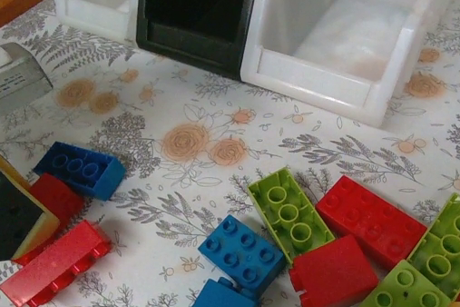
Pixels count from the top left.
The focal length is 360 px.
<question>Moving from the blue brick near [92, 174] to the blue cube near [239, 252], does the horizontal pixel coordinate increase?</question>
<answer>yes</answer>
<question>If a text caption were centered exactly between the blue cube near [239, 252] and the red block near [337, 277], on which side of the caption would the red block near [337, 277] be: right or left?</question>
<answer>right</answer>
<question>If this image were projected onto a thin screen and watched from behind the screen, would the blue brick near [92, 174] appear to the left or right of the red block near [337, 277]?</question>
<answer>right</answer>
